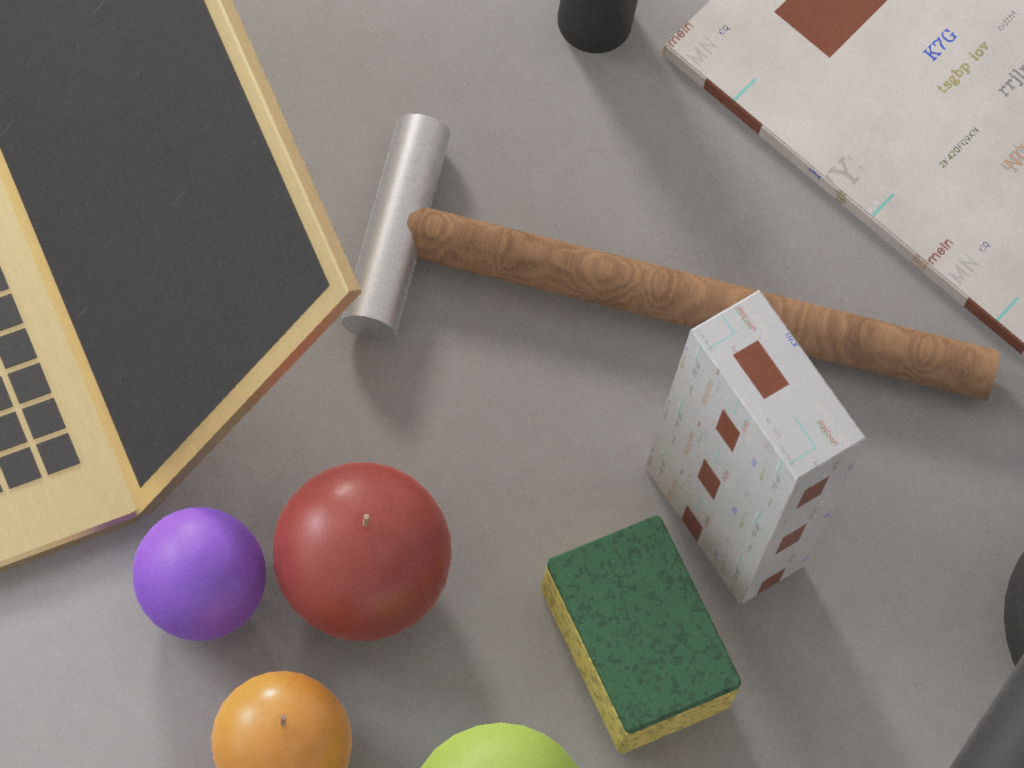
Estimate how far from the lens the ball at pixel <199, 574> is.
Approx. 5.1 feet.
Depth estimate for the box at pixel <752, 446>, please.
Approx. 4.9 feet.
In this picture, how far from the camera is the sponge at pixel <639, 634>?
Approx. 5.2 feet.
Guess how far the hammer at pixel <608, 278> is from the lens.
Approx. 5.4 feet.
The surface at <358, 6>: less than 3 feet from camera?
No.
How far does the camera sit from the surface at <52, 390>?
Approx. 5.3 feet.
